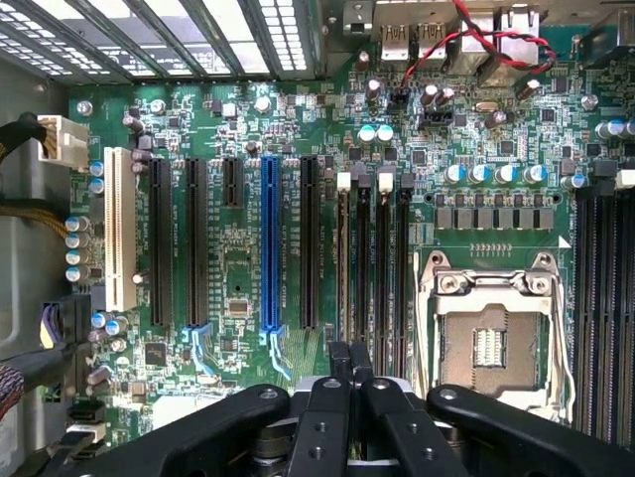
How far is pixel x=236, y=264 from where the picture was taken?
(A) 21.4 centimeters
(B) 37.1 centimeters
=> (A)
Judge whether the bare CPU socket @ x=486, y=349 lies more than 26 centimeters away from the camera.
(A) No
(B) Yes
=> (A)
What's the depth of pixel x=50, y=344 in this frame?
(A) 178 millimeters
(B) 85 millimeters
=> (A)
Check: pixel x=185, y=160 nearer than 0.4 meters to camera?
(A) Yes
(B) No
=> (A)
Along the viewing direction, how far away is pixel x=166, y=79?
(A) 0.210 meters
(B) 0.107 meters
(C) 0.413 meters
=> (A)
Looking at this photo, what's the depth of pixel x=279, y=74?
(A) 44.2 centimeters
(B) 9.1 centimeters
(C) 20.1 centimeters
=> (C)
